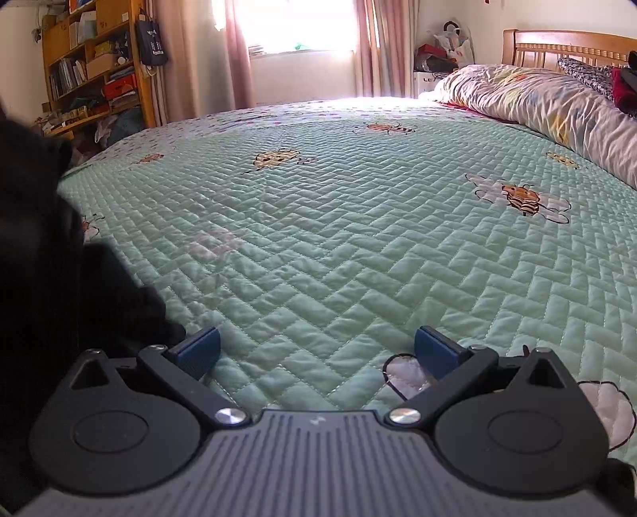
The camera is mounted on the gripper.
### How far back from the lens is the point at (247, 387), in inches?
5.1 inches

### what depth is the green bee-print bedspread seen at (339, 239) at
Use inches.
9.2 inches

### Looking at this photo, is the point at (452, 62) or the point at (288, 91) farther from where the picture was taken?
the point at (288, 91)

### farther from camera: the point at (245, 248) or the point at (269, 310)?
the point at (245, 248)

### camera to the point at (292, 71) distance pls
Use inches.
78.9 inches

